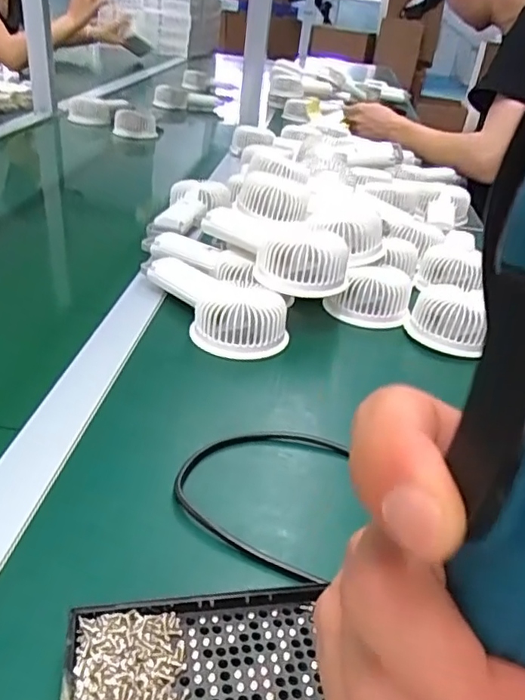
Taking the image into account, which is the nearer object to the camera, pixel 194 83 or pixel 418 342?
pixel 418 342

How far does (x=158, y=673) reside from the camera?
0.232 m

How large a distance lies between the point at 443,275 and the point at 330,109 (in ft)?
3.134

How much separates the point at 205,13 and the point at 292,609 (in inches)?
98.97

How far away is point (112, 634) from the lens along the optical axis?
0.798 feet

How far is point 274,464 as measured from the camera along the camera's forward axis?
396 millimetres

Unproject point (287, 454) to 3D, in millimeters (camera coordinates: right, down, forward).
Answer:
(18, 76, 406)

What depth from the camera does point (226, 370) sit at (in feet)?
1.635

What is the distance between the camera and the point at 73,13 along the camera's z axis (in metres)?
1.717

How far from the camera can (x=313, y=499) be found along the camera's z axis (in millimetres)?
368

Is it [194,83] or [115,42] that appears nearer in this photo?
[194,83]

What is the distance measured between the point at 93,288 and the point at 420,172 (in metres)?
0.906

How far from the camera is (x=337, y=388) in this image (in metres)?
0.493

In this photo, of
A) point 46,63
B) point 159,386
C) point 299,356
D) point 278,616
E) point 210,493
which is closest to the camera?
point 278,616

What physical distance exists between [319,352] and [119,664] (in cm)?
36.0

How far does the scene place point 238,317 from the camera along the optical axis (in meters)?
0.507

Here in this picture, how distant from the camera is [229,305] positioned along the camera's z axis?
0.512 metres

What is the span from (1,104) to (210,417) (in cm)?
105.9

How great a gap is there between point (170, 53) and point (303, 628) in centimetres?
239.4

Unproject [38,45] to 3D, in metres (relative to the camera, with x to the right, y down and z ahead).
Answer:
(-0.432, -0.575, 1.202)

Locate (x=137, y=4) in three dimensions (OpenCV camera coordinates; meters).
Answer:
(-0.441, -1.185, 2.212)

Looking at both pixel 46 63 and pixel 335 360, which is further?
pixel 46 63

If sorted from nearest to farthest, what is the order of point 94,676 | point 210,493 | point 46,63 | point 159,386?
point 94,676 < point 210,493 < point 159,386 < point 46,63
